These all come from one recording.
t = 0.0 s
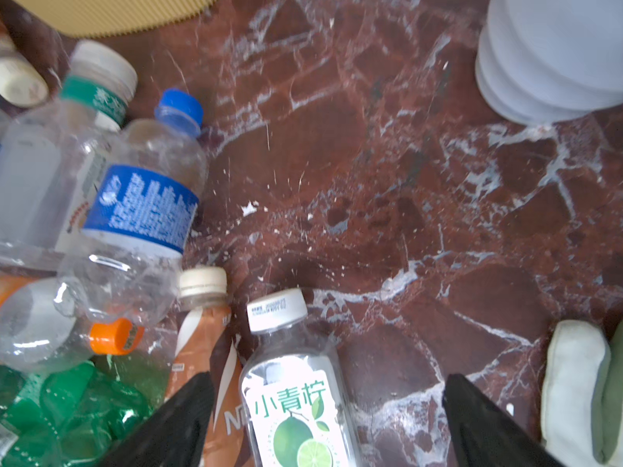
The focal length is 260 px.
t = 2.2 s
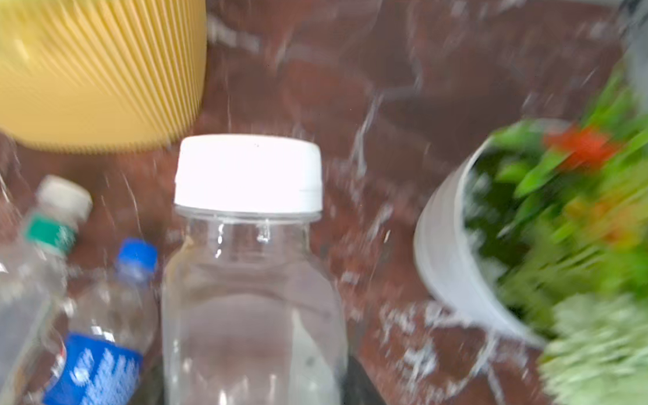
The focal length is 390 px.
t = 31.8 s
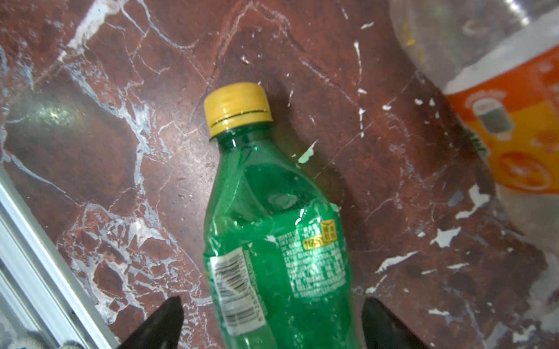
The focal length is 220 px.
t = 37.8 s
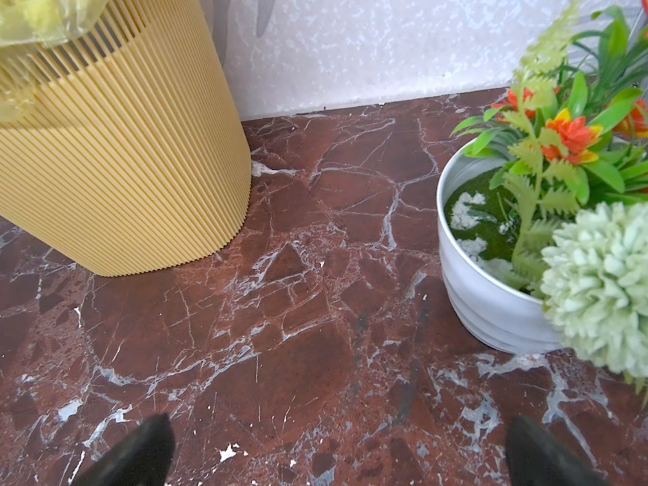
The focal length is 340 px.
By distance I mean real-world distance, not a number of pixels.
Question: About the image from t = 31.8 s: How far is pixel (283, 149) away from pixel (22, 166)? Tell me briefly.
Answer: Measured point to point, pixel (283, 149) and pixel (22, 166) are 17.7cm apart.

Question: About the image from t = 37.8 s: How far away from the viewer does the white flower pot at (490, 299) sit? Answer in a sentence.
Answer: The estimated depth of the white flower pot at (490, 299) from the camera is 18.3cm.

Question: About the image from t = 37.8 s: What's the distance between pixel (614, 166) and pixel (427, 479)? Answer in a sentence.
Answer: A straight line from pixel (614, 166) to pixel (427, 479) would be 20.5cm long.

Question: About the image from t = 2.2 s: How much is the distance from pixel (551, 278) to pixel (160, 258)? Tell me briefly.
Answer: Pixel (551, 278) and pixel (160, 258) sit about 27.2cm from each other.

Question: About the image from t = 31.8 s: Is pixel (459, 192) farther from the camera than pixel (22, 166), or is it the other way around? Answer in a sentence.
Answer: Of pixel (459, 192) and pixel (22, 166), the camera is farther from pixel (22, 166).

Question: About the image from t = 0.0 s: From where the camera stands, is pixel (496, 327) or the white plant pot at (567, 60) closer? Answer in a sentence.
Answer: For pixel (496, 327) versus the white plant pot at (567, 60), closer to the camera is the white plant pot at (567, 60).

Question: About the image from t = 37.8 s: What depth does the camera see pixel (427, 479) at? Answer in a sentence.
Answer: Judging by eye, pixel (427, 479) is 22.6cm from the camera.

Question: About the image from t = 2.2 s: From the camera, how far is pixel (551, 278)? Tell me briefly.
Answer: Along the camera's viewing axis, pixel (551, 278) is 24.5cm out.

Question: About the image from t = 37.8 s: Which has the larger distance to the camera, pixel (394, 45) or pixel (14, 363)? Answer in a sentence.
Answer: Comparing how far pixel (394, 45) and pixel (14, 363) are from the camera, the farther is pixel (394, 45).

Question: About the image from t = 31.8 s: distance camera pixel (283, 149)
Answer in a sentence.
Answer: From where the picture was taken, pixel (283, 149) is about 12.1cm away.

